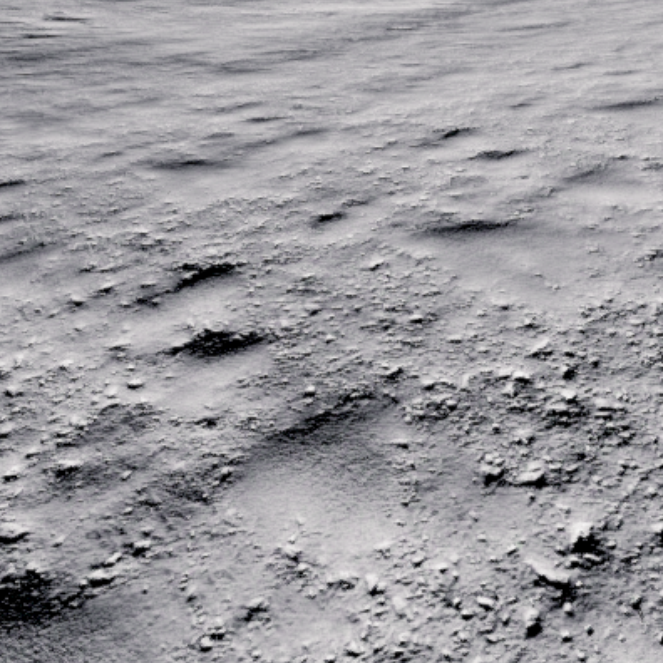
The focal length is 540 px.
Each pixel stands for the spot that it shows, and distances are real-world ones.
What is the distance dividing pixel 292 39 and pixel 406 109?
26.9 ft

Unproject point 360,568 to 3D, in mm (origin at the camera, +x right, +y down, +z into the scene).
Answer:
(140, 1054, 2383)

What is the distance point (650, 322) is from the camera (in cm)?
337

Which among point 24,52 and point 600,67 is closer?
point 600,67

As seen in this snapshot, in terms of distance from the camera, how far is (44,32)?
17165 millimetres

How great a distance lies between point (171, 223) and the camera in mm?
5740

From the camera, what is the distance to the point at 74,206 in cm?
644

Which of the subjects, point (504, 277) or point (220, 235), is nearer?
point (504, 277)

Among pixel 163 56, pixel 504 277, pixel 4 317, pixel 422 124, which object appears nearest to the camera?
pixel 504 277

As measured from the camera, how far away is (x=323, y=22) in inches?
665

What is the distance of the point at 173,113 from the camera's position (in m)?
9.38

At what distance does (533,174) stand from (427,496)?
413cm

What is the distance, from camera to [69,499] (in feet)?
9.70

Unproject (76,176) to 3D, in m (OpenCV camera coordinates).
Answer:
(-3.26, -2.00, 7.20)

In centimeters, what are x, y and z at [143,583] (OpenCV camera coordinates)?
(-84, 114, 250)

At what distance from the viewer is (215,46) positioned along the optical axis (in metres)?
14.4

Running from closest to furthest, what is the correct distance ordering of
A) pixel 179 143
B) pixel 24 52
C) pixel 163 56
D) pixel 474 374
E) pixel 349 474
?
1. pixel 349 474
2. pixel 474 374
3. pixel 179 143
4. pixel 163 56
5. pixel 24 52

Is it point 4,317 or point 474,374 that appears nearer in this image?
point 474,374

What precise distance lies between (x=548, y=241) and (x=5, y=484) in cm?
413

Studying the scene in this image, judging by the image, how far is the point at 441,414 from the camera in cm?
303

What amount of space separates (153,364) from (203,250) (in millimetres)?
1617

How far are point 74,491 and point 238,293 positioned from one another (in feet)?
6.33

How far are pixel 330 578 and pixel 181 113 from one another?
347 inches
